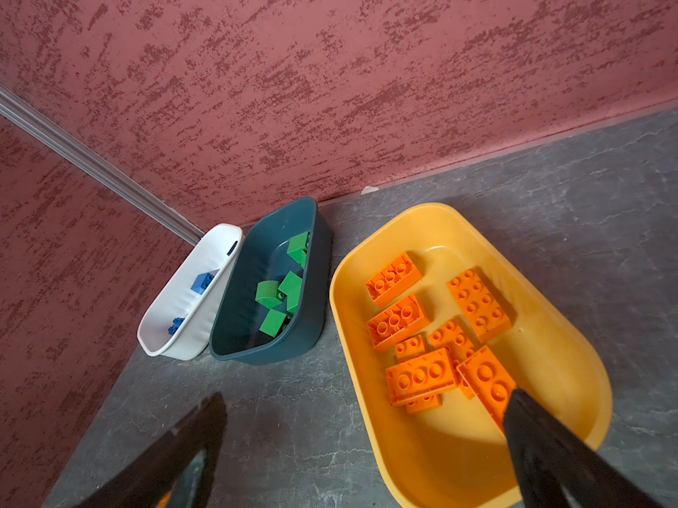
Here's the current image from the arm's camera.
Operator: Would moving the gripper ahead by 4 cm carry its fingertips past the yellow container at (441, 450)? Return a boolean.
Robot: false
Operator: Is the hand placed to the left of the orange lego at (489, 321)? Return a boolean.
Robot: true
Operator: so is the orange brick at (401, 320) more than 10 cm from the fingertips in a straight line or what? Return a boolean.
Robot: true
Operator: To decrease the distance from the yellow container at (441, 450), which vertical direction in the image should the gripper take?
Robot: down
